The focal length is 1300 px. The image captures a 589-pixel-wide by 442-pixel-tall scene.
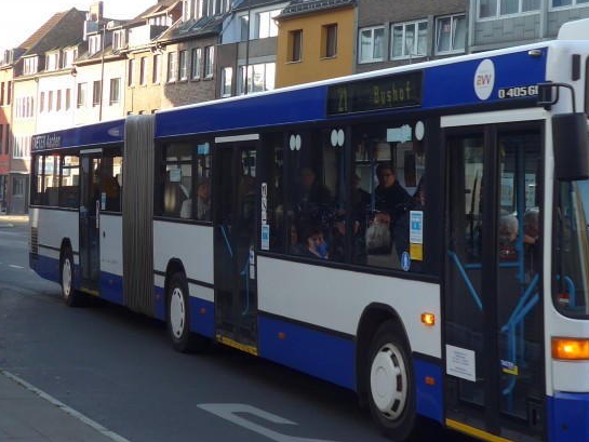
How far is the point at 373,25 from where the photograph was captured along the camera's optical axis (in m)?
55.3

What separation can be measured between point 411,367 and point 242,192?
4041 mm

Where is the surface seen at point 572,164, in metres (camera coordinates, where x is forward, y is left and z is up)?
(6.84, -1.48, 0.30)

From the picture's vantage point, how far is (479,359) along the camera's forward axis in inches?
320

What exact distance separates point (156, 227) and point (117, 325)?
8.75ft

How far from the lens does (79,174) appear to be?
1946 centimetres

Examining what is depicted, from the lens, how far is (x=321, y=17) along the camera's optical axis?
60006 mm

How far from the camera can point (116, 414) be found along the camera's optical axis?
35.2 feet

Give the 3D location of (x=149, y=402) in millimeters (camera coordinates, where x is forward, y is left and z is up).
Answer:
(11355, 1222, -1539)

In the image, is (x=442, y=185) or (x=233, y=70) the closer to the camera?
(x=442, y=185)

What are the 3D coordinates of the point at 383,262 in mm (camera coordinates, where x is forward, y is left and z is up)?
(9541, -648, -300)

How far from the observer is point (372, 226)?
383 inches

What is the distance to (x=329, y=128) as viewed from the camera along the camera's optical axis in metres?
10.7

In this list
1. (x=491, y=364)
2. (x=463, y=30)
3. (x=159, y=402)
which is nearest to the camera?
(x=491, y=364)

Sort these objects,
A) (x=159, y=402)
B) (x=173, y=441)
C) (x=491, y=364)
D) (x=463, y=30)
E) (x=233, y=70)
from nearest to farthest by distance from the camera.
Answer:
(x=491, y=364)
(x=173, y=441)
(x=159, y=402)
(x=463, y=30)
(x=233, y=70)

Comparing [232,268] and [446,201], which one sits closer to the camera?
[446,201]

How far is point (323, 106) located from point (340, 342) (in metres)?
1.97

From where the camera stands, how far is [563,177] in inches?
271

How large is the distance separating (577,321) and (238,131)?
6350 mm

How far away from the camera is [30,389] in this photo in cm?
1114

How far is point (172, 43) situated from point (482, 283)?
71.7 m

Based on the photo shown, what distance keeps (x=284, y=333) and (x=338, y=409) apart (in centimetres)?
89

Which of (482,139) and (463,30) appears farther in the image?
(463,30)
